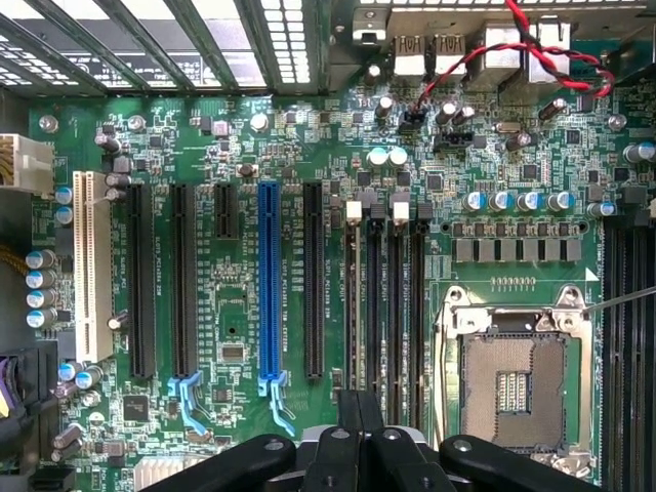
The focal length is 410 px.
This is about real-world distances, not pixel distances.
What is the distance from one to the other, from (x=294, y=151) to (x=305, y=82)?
3.2 centimetres

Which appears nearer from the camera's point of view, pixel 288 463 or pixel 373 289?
pixel 288 463

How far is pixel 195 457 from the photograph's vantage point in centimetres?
19.5

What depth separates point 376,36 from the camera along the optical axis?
6.56 inches

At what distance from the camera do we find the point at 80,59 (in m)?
0.19

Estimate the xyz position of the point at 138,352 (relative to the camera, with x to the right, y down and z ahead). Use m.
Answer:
(-0.089, 0.048, 0.190)

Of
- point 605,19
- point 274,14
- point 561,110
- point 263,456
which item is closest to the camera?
point 263,456

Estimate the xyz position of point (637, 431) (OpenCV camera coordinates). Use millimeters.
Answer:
(151, 88, 195)

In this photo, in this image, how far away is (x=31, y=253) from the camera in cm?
18.6

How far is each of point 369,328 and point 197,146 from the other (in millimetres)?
121

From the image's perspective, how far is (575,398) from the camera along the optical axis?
196 millimetres

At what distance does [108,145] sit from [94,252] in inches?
1.98

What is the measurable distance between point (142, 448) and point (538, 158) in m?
0.24

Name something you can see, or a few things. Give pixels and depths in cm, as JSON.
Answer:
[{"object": "open silver processor socket", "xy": [511, 384], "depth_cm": 19.5}]

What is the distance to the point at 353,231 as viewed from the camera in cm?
19.1

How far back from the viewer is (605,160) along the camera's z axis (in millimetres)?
194

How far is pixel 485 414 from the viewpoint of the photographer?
19.5cm

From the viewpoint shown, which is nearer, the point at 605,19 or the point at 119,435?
the point at 605,19
